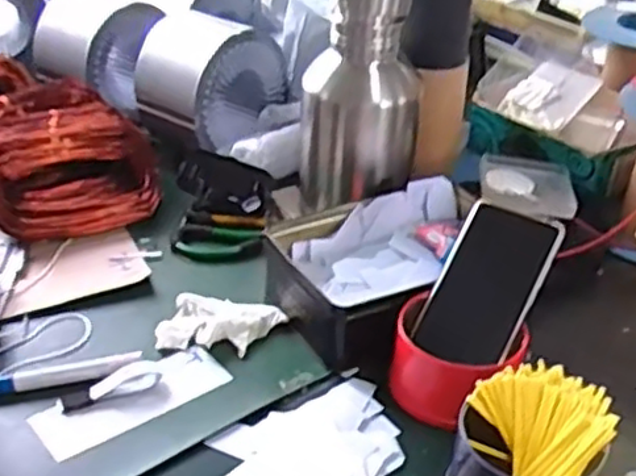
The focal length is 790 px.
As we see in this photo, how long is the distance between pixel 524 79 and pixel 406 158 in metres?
0.240

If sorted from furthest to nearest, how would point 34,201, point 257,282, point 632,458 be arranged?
point 34,201 → point 257,282 → point 632,458

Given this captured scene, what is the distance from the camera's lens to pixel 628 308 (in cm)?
75.9

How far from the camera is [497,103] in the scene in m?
0.999

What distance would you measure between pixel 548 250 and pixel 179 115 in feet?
1.808

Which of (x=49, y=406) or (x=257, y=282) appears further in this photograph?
(x=257, y=282)

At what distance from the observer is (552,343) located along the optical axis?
70.2cm

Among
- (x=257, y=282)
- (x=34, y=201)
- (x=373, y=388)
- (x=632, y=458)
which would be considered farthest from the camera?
(x=34, y=201)

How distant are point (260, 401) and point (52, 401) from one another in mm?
169

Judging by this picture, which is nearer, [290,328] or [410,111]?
[290,328]

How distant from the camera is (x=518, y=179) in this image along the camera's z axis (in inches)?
34.29

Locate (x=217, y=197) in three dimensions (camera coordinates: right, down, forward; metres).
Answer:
(-0.109, -0.042, 0.874)

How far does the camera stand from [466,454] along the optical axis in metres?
0.522

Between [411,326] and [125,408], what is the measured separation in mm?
240

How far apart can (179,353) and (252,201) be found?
22.5 centimetres

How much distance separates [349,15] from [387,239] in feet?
0.704

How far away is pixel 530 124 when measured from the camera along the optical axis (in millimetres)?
916

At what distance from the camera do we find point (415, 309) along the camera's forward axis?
64.9 centimetres

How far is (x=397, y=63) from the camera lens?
810mm

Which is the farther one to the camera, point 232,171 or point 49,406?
point 232,171

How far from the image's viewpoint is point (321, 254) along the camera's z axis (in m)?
0.758

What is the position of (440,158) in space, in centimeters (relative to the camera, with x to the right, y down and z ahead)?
(14.4, -9.1, 94.5)

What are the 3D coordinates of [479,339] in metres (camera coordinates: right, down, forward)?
(0.129, 0.082, 0.624)
